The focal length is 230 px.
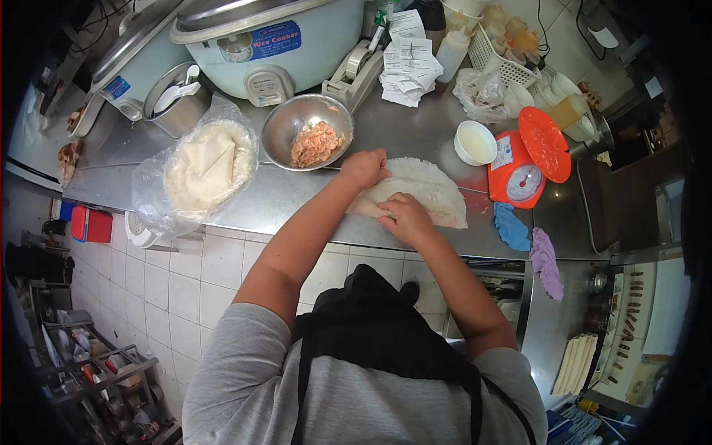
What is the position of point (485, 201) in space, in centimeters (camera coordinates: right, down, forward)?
(30.1, -5.0, 45.5)

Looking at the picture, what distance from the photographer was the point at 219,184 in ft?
1.359

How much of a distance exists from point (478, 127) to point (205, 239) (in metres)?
1.482

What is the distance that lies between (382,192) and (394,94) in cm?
24.5

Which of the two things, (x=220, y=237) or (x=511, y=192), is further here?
(x=220, y=237)

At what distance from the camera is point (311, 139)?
0.426m

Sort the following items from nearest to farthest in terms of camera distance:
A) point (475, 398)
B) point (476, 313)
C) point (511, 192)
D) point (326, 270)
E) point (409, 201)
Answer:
point (475, 398) < point (476, 313) < point (409, 201) < point (511, 192) < point (326, 270)

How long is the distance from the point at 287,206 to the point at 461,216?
351mm

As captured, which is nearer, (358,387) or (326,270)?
(358,387)

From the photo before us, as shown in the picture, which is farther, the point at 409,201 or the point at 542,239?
the point at 542,239

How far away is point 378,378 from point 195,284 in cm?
145.2

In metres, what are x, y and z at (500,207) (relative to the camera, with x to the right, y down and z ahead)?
(0.337, -0.038, 0.439)

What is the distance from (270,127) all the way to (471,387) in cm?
50.4

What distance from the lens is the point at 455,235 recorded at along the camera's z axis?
449 millimetres

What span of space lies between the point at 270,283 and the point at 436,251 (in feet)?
0.832

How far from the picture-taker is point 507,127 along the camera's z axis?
1.640ft

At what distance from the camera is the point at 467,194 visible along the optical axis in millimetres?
458

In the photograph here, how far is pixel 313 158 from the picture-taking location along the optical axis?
435 millimetres

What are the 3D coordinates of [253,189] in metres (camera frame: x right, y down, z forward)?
(-0.206, -0.072, 0.438)

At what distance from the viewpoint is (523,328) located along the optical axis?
42.0 centimetres

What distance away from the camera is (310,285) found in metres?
1.219

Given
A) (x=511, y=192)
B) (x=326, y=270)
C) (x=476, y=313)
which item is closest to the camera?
(x=476, y=313)

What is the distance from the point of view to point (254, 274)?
26.4cm
